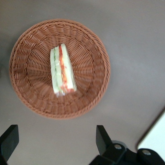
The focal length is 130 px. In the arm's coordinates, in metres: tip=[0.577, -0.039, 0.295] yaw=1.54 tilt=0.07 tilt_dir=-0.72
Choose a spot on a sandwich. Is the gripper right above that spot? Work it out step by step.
Sandwich: at (62, 70)
Where the gripper would land: (65, 91)
Gap right in the image ≈ -0.009 m
Gap up in the image ≈ 0.046 m
Image right, in the arm's axes = (cos(yaw), sin(yaw)) = (cos(1.54), sin(1.54)) = (0.031, 1.000)
Image up, in the arm's axes = (-sin(yaw), cos(yaw)) = (-1.000, 0.031)
Move = gap right × image right + gap up × image up = -0.009 × (0.031, 1.000) + 0.046 × (-1.000, 0.031) = (-0.046, -0.008) m
Target = tip + move = (0.577, -0.039) + (-0.046, -0.008) = (0.531, -0.047) m
Distance to move = √((-0.046)² + (-0.008)²) = 0.047 m
Lined up (within 0.02 m)? 0.047 ≥ 0.02, so no
